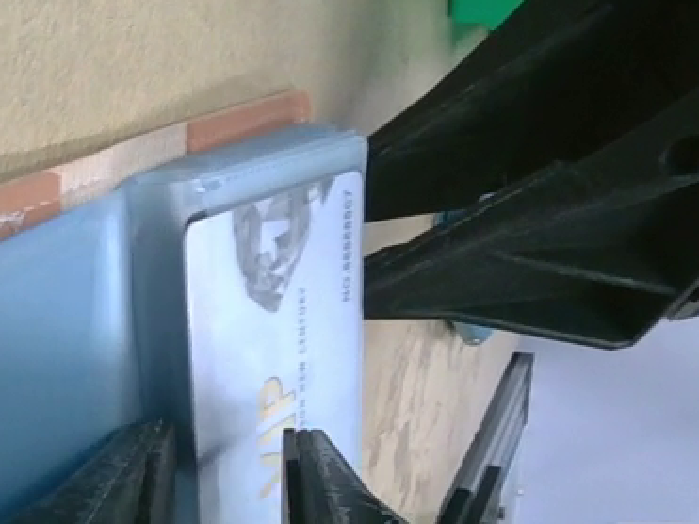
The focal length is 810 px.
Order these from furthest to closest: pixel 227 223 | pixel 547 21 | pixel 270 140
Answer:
pixel 547 21 > pixel 270 140 > pixel 227 223

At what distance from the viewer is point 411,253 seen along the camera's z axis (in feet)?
0.62

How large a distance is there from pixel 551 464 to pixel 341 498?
0.77 metres

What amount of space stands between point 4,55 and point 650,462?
787 mm

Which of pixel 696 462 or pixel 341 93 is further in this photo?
pixel 696 462

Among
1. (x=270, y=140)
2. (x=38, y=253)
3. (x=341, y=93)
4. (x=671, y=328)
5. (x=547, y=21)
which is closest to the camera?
(x=38, y=253)

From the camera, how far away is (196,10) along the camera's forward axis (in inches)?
6.18

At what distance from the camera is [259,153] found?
6.05 inches

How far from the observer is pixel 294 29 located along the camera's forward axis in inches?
7.94

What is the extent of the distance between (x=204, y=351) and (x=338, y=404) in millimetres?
52

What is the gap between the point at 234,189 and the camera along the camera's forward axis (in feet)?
0.46

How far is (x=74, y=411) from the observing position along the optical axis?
122mm

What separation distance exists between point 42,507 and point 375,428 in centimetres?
23.2

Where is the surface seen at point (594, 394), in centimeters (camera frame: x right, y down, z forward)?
(23.2, 12.8, 79.5)

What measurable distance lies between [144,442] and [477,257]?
3.70 inches

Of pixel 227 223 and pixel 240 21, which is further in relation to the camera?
pixel 240 21

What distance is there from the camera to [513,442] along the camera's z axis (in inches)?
29.29

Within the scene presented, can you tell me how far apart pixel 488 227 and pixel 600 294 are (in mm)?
50

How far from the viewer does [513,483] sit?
0.76 metres

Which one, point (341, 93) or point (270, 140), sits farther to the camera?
point (341, 93)

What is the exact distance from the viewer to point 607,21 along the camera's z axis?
0.642 feet

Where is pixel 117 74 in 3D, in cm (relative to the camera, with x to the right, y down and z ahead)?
(-3.9, -3.1, 13.4)

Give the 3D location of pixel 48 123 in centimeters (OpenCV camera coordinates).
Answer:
(-4.5, -2.1, 11.9)
